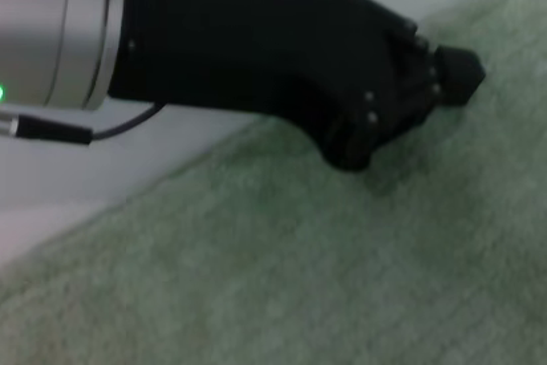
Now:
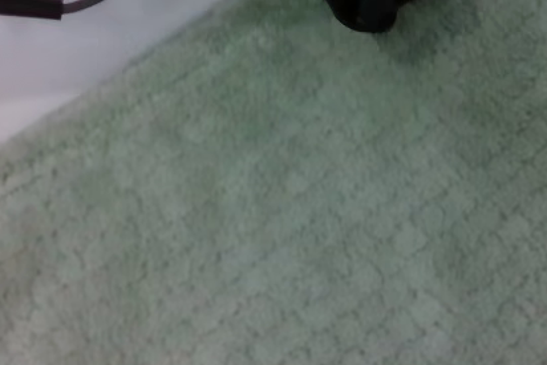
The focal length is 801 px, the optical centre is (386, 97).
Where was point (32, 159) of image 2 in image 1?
[48, 275]
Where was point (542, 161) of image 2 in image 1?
[475, 303]
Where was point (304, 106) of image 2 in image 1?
[284, 243]
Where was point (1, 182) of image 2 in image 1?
[20, 294]
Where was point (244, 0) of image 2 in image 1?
[237, 146]
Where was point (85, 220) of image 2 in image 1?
[91, 332]
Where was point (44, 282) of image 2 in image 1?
out of view
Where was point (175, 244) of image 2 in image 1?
[168, 357]
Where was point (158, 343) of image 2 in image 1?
out of view
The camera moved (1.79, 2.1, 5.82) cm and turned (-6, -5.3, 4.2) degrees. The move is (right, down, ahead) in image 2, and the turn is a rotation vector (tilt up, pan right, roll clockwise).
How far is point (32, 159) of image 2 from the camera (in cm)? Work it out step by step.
Same point in image 1: (48, 275)
Lens distortion: small
Without the rotation = (48, 275) rotated by (6, 5.3, -4.2) degrees = (148, 205)
Disparity in x = 148 - 32 = 116 px
Pixels from centre = 148 - 386 = -238 px
Depth = (focal length * move right - pixels from centre * move ahead) / disparity = (801 * 1.79 - (-238) * 5.82) / 116 = (1433.79 - (-1385.16)) / 116 = 2818.95 / 116 = 24.3 cm
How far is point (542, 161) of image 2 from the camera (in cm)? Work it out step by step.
Same point in image 1: (475, 303)
Lens distortion: small
Without the rotation = (475, 303) rotated by (6, 5.3, -4.2) degrees = (560, 208)
Disparity in y = 208 - 161 = 47 px
Pixels from centre = 208 - 97 = 111 px
Depth = (focal length * move down - pixels from centre * move ahead) / disparity = (801 * 2.1 - 111 * 5.82) / 47 = (1682.1 - 646.02) / 47 = 1036.08 / 47 = 22.0 cm
